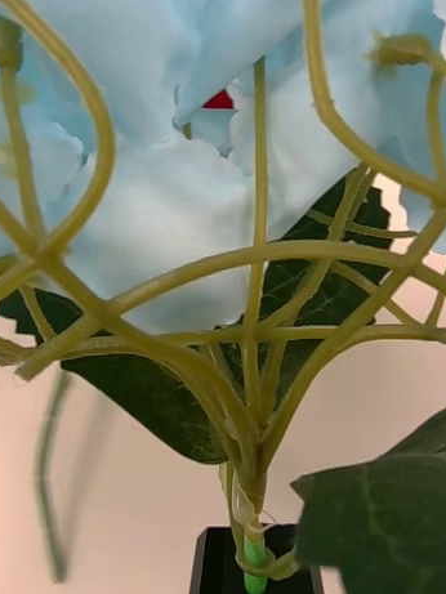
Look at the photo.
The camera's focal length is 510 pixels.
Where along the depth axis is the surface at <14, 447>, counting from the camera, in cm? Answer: roughly 28.8 centimeters
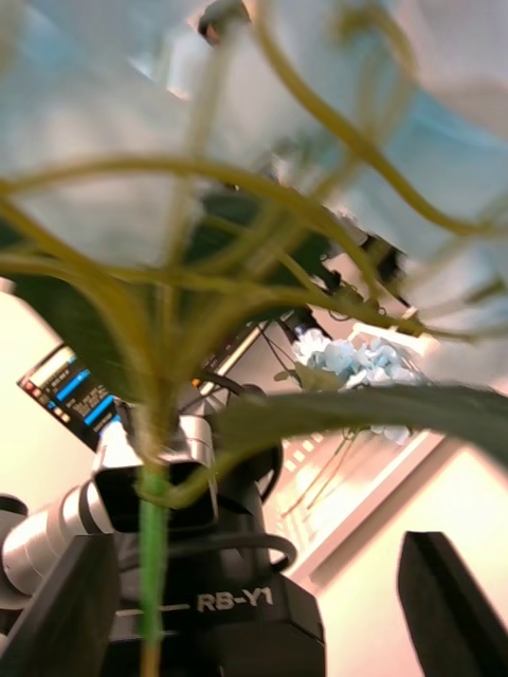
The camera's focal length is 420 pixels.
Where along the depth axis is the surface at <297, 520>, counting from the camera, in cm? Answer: roughly 65.9 centimeters
